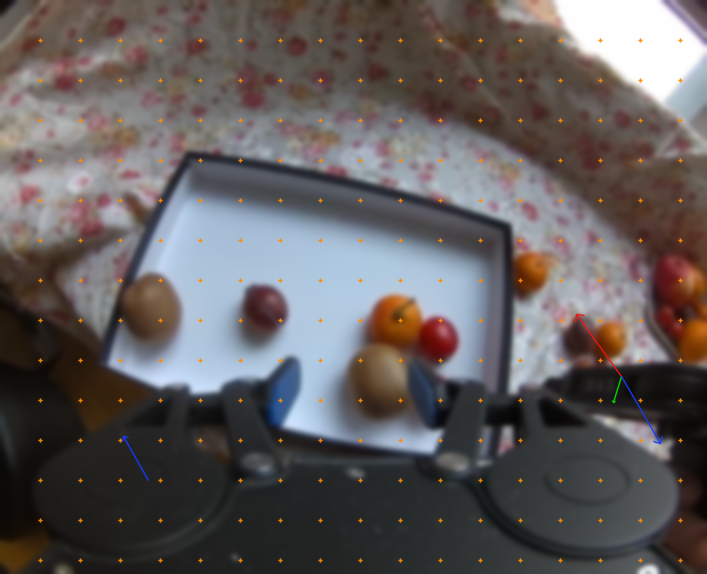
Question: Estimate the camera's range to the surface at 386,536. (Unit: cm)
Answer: 4.2 centimetres from the camera.

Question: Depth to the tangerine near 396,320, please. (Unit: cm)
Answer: The camera is 25.3 centimetres from the tangerine near 396,320.

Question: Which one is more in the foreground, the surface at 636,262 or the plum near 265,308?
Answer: The plum near 265,308.

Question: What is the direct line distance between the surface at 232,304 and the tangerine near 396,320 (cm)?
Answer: I get 13.9 centimetres.

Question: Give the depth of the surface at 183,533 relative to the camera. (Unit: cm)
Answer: Estimated at 3.7 centimetres.

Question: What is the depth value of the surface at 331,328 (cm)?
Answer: 27.5 centimetres from the camera.

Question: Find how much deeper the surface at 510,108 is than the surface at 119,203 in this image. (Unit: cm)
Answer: The gap is 10.6 centimetres.

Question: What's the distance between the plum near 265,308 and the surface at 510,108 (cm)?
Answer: Looks like 40.5 centimetres.

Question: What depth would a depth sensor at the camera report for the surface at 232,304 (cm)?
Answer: It's 27.1 centimetres away.

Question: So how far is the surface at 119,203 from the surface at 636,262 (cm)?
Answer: Around 67.7 centimetres, point to point.

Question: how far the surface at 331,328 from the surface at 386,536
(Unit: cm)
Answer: Close to 23.5 centimetres.

